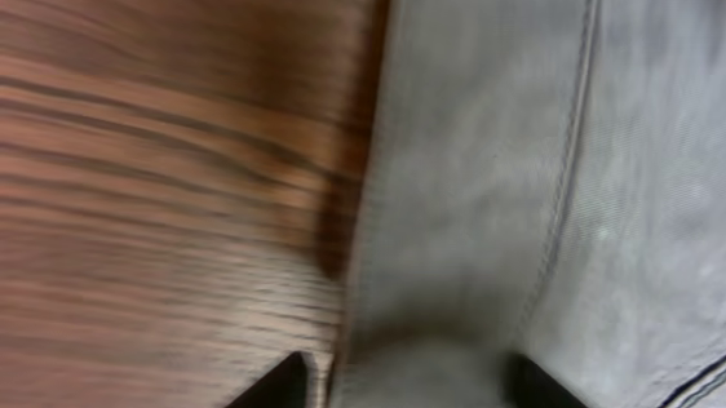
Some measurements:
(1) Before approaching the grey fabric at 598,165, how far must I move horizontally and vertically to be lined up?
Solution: 0.051 m right; 0.037 m up.
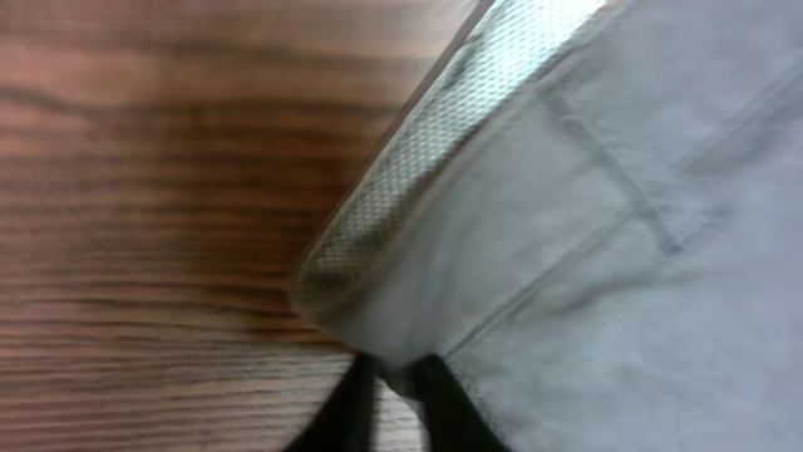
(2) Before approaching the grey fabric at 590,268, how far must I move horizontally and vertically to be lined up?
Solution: 0.050 m right; 0.016 m up.
